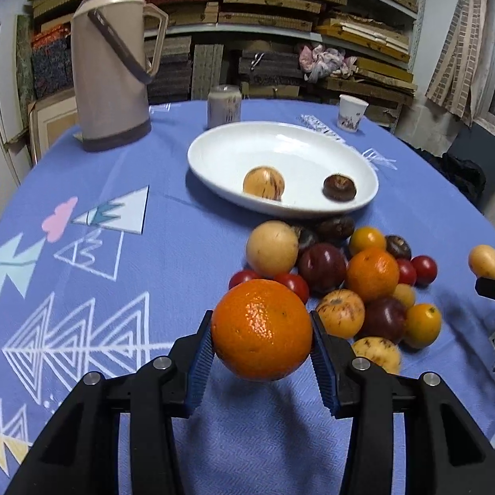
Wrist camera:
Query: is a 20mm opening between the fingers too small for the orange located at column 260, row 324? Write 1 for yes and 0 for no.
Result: 1
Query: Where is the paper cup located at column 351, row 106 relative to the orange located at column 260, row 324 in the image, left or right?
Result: right
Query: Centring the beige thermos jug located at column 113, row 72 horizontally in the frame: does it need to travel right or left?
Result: right
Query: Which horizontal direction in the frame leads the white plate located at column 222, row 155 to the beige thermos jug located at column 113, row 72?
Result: left
